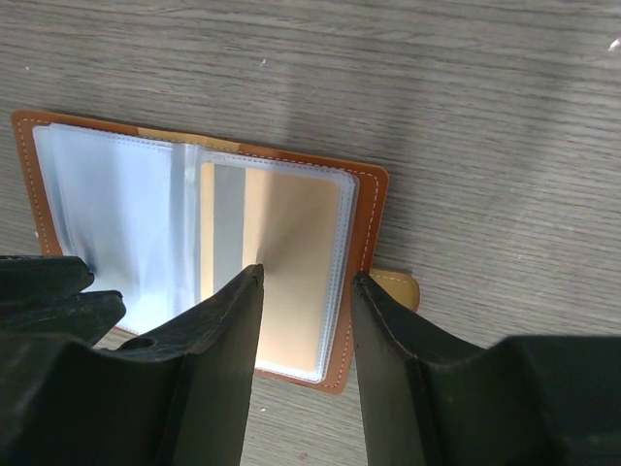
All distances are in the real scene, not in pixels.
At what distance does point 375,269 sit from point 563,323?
0.244ft

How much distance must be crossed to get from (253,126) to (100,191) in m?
0.072

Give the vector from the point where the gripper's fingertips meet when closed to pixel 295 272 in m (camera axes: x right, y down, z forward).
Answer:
(-0.004, -0.002, 0.004)

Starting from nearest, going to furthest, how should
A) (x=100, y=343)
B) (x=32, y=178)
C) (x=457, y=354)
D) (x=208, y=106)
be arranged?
(x=457, y=354) → (x=208, y=106) → (x=32, y=178) → (x=100, y=343)

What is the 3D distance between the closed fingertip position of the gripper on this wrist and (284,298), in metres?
0.016

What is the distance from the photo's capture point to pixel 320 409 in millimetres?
183

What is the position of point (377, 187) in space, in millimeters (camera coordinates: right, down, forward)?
(24, -17, 140)

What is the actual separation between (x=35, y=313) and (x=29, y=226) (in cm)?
7.7

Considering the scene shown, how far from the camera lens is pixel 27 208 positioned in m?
0.184

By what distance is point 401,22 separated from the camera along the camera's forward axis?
125mm

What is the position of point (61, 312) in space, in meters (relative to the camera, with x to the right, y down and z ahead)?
(-0.093, 0.030, 0.140)

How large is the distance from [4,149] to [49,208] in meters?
0.037

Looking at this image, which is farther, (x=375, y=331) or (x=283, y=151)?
(x=283, y=151)

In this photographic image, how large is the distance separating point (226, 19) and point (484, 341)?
0.521 feet

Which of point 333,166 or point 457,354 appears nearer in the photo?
point 457,354

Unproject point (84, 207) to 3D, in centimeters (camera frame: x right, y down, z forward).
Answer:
(-9.9, -1.1, 16.4)

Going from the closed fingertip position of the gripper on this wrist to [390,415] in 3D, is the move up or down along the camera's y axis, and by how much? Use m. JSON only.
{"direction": "down", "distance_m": 0.017}

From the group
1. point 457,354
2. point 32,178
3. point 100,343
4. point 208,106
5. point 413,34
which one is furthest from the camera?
point 100,343

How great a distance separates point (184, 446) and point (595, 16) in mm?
156

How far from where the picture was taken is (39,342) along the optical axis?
35mm

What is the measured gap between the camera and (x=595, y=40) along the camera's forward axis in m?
0.115

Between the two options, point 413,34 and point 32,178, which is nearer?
point 413,34

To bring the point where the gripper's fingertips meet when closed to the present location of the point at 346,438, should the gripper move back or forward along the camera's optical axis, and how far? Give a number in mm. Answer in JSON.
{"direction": "forward", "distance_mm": 36}

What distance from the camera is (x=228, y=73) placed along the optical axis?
5.62 inches

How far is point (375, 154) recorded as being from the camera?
14.0 cm

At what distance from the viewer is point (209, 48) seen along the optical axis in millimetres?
141

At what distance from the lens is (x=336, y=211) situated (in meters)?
0.143
